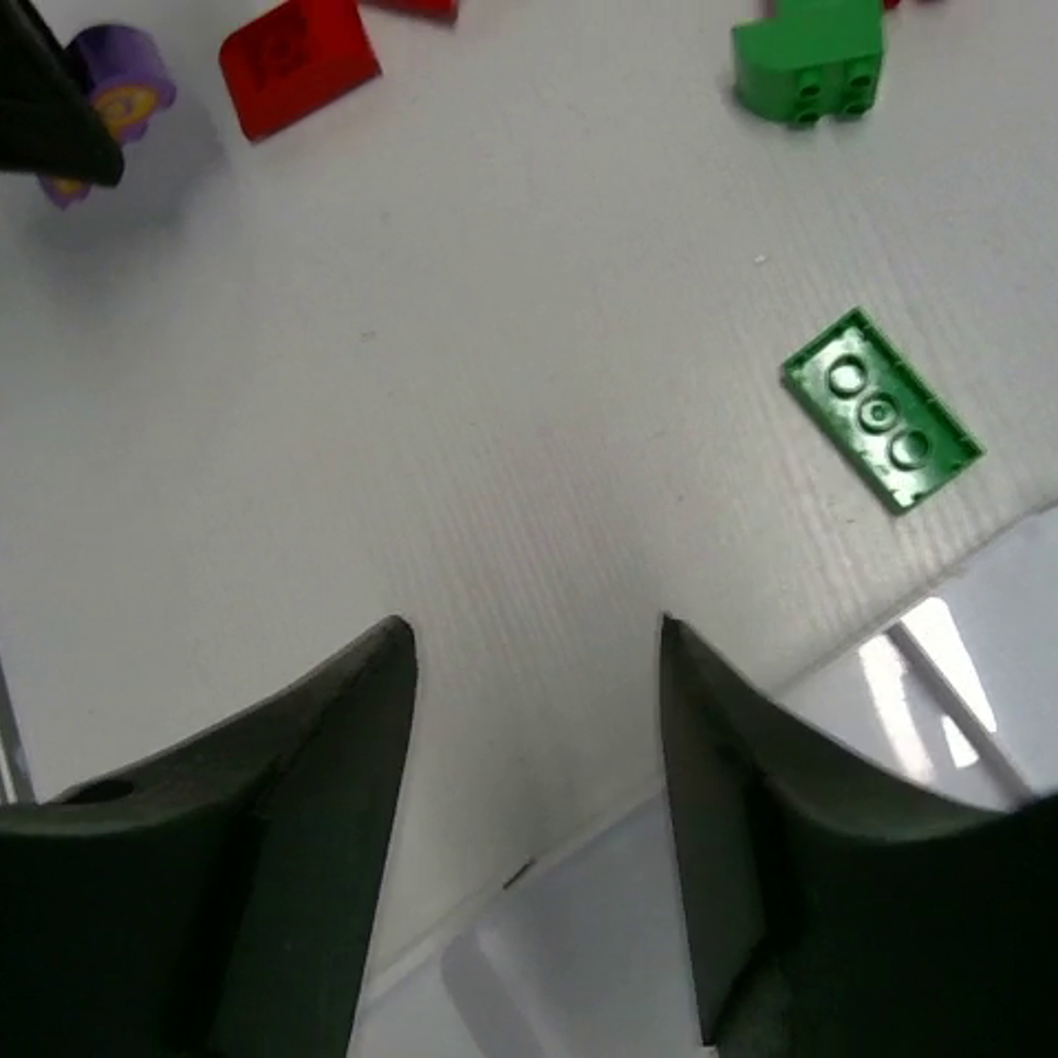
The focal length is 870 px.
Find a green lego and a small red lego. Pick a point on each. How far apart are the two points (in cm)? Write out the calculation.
Green lego: pixel (849, 380), depth ≈ 28.9 cm
Small red lego: pixel (305, 54), depth ≈ 33.1 cm
Gap across the image ≈ 23.8 cm
Depth gap = 33.1 − 28.9 = 4.2 cm
Total distance = √(gap across the image² + depth gap²) = √(23.8² + 4.2²) = 24.2 cm
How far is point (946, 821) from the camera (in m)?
0.06
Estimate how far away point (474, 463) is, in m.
0.32
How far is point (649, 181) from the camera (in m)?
0.32
